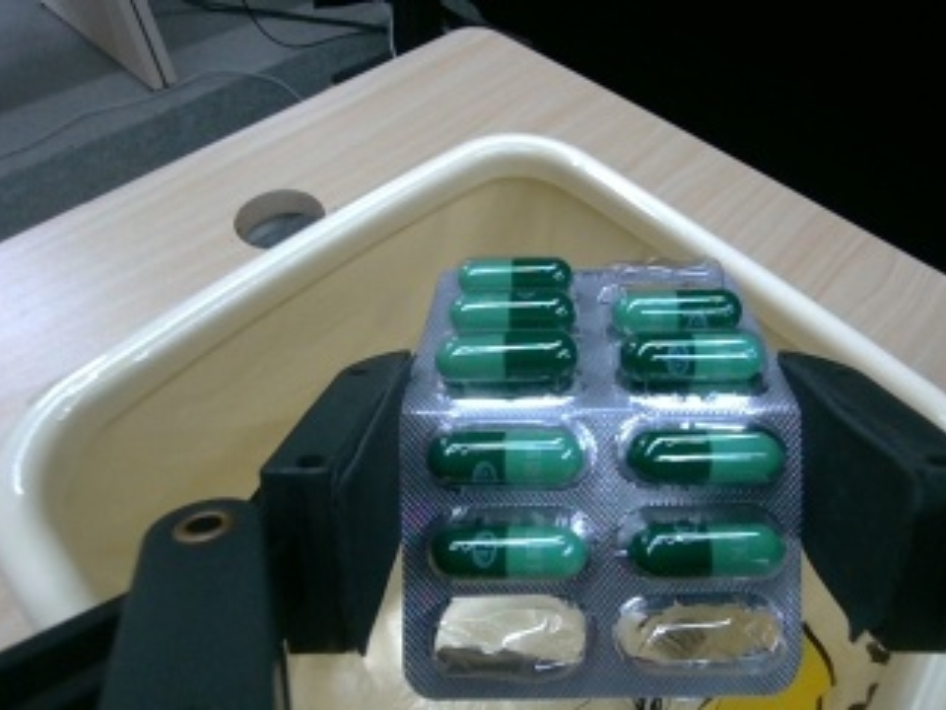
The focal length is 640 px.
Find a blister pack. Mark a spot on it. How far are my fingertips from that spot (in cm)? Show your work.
Where the fingertips would meet: at (598, 398), depth ≈ 11.4 cm
Blister pack: at (601, 418), depth ≈ 8.5 cm
Forward = object depth - fingertip depth = 8.5 - 11.4 = -2.9 cm
Right of the fingertips ≈ -0.2 cm
Down from the fingertips ≈ 0.1 cm
Distance = √(forward² + right² + down²) = √((-2.9)² + (-0.2)² + 0.1²) = 2.9 cm
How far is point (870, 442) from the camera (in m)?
0.074
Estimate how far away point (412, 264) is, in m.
0.182
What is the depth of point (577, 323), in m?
0.103
